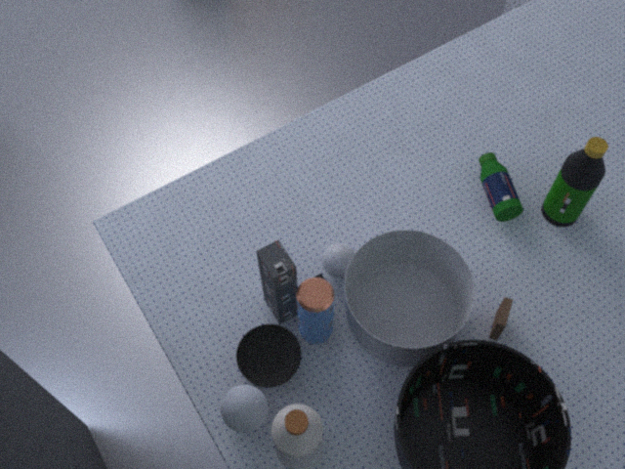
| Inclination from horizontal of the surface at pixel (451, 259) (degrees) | 88° |
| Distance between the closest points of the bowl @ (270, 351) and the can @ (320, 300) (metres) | 0.012m |
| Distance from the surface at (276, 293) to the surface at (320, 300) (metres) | 0.068m |
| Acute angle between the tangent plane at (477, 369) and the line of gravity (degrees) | 7° |
